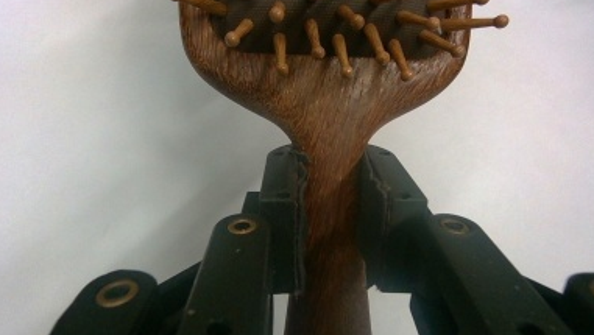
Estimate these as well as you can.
Does the surface at column 278, row 217 or the surface at column 396, row 318 sit farther from the camera?
Answer: The surface at column 396, row 318.
is the surface at column 131, row 265 nearer to camera compared to the surface at column 364, row 25
Yes or no?
Answer: No.
Which of the surface at column 162, row 273 and the hairbrush at column 332, row 123 is at the greater distance from the camera?
Answer: The surface at column 162, row 273.
Report the depth value at the surface at column 282, row 161.
Answer: About 8.9 cm.
Let me know the depth of the surface at column 81, row 114.
Answer: About 19.1 cm.
